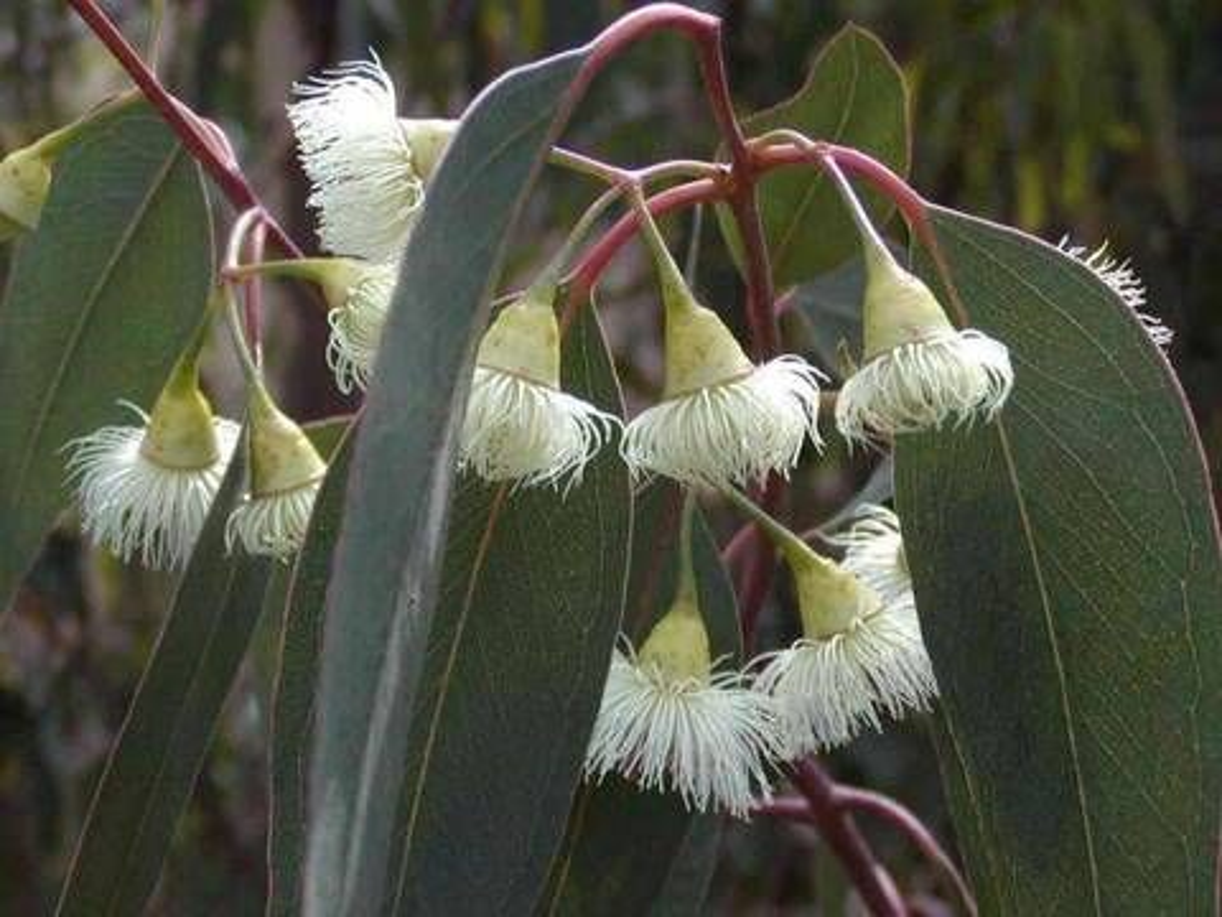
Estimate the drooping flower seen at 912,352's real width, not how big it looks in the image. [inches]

0.6 in

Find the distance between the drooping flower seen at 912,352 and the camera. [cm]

34.4 cm

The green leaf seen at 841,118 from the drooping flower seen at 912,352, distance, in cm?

9.4 cm

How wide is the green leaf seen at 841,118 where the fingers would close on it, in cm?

2.0 cm

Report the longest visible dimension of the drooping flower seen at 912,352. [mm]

27 mm

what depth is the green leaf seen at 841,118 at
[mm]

433 mm

